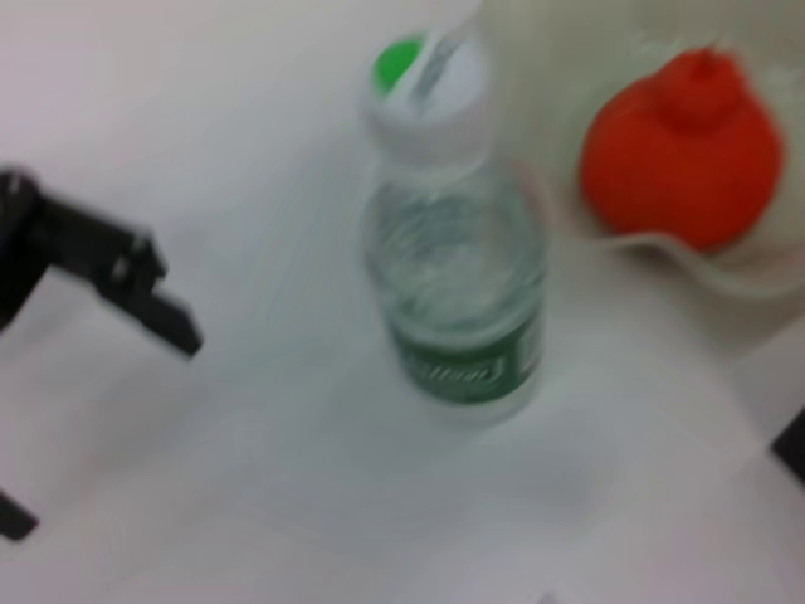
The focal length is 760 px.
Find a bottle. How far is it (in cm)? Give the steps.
Location: (454, 235)
Opposite edges: (364, 250), (526, 195)
Apparent span = √((526 − 364)² + (250 − 195)²) = 171 px
True span ≈ 5.1 cm
Distance from the camera = focal length × true span ÷ apparent span = 760 × 5.1 ÷ 171 = 22.7 cm
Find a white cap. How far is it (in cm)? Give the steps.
Location: (425, 97)
Opposite edges: (364, 108), (489, 97)
Apparent span = √((489 − 364)² + (108 − 97)²) = 125 px
True span ≈ 3.1 cm
Distance from the camera = focal length × true span ÷ apparent span = 760 × 3.1 ÷ 125 = 18.8 cm
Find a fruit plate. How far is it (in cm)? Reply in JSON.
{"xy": [557, 78], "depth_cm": 38.4}
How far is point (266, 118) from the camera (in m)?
0.421
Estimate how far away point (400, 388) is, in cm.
33.0
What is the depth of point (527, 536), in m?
0.293
